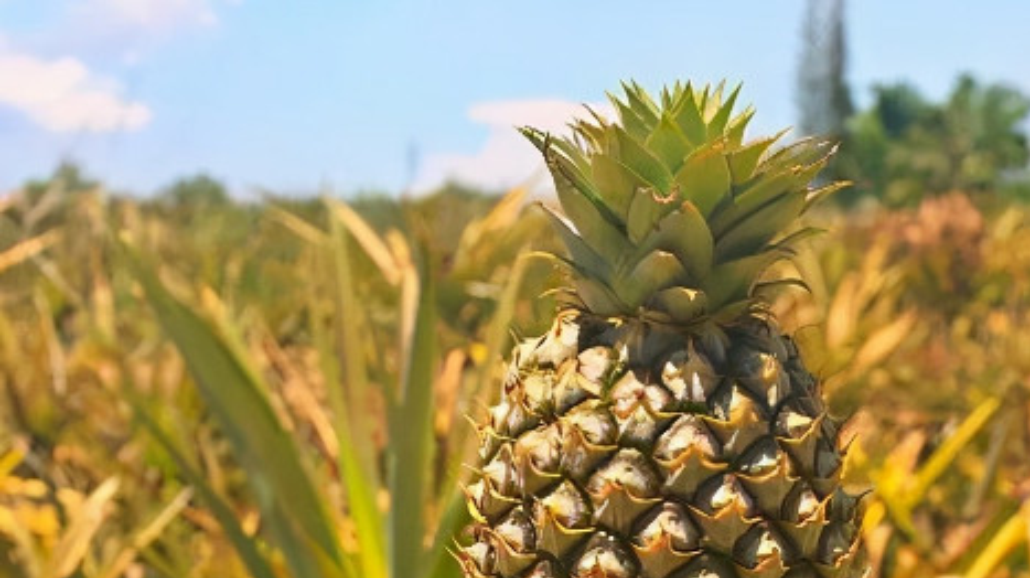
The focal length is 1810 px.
Query: Range to the green leaf at x=270, y=477?
A: 43.5 cm
B: 90.3 cm
C: 62.7 cm
Result: B
Query: Tell me the distance between the camera and the green pineapple at x=667, y=477.
A: 108.5 cm
B: 64.2 cm
Result: B
Query: what depth is the pineapple crown at
A: 66.0 cm
B: 108.1 cm
Result: A
Query: From the pineapple crown at x=678, y=206, how far is the green leaf at x=270, y=477?
A: 70.6 cm
B: 33.2 cm
Result: B
Query: Point x=647, y=497 is how far from the camera?
A: 195.8 cm
B: 36.7 cm
C: 64.1 cm
D: 112.0 cm
Result: C
